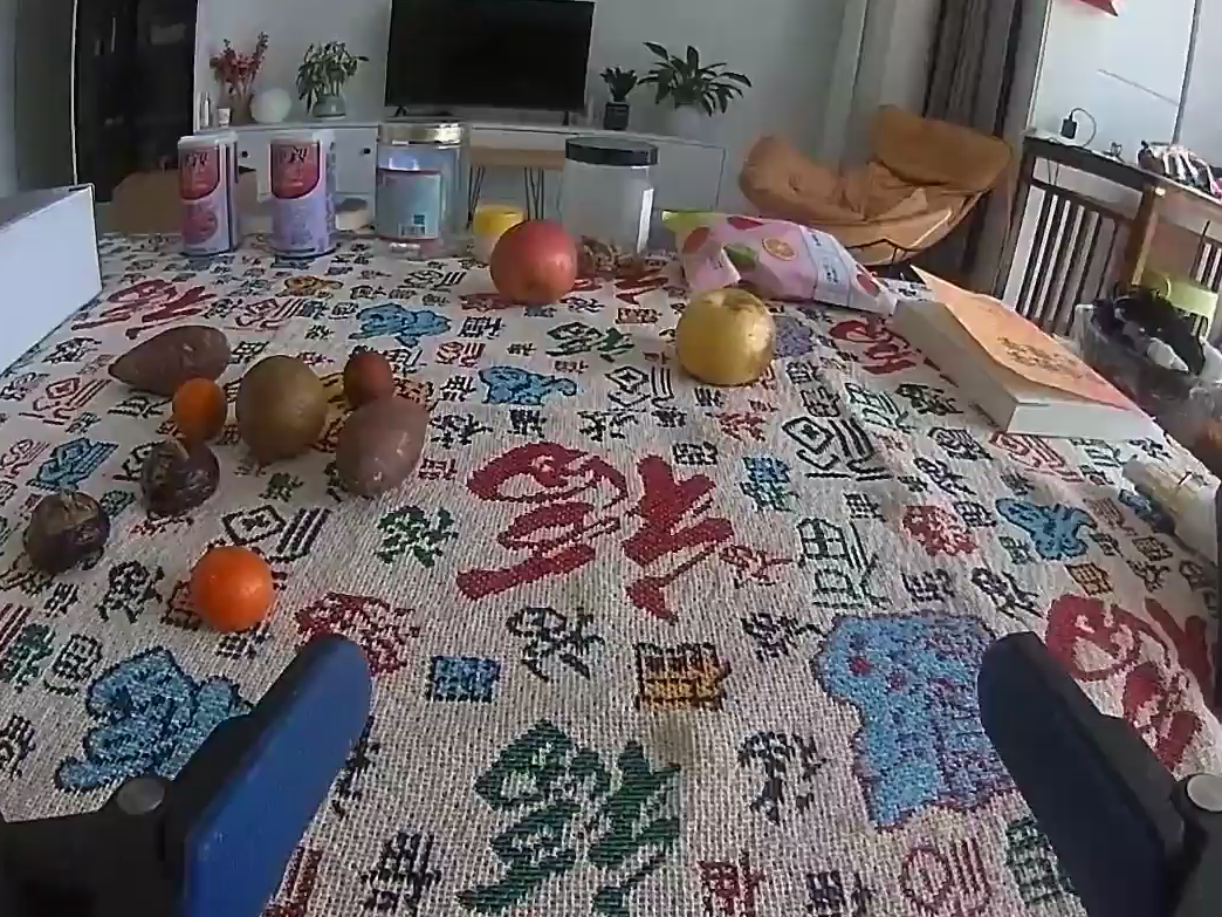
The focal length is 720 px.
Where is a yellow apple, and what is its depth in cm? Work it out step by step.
Position in the image: (727, 329)
Edge pixels: (675, 336), (774, 336)
Span in pixels = 774 − 675 = 99 px
True span ≈ 6.2 cm
Distance = focal length × true span ÷ span in pixels = 720 × 6.2 ÷ 99 = 45.1 cm
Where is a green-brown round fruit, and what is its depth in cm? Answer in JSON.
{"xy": [279, 398], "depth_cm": 30.8}
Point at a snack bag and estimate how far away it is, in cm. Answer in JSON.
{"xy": [785, 260], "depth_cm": 61.2}
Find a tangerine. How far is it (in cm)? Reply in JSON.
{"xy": [233, 588], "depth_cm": 21.8}
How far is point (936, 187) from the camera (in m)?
2.143
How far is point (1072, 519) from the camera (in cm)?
36.0
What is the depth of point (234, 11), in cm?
239.4
